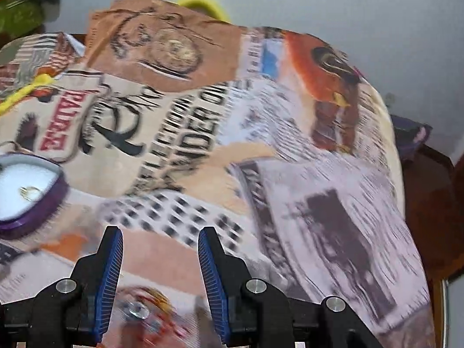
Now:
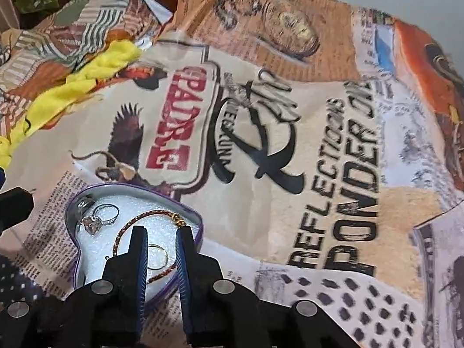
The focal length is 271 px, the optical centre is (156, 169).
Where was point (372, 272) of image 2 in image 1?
[182, 191]
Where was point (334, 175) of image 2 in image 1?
[170, 142]
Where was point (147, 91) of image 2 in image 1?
[44, 103]
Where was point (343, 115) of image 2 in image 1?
[190, 104]
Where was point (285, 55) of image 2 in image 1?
[166, 73]
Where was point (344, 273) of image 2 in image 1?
[156, 192]
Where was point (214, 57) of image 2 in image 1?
[107, 81]
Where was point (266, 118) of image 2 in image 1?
[123, 113]
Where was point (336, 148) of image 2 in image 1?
[176, 125]
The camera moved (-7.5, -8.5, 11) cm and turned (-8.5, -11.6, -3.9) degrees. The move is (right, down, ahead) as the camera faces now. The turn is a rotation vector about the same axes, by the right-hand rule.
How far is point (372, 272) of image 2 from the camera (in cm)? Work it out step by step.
Same point in image 1: (182, 191)
Lens distortion: too large to triangulate
Depth ≈ 13.1 cm
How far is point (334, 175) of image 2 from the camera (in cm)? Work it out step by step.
Same point in image 1: (170, 142)
Lens distortion: too large to triangulate
Depth ≈ 21.1 cm
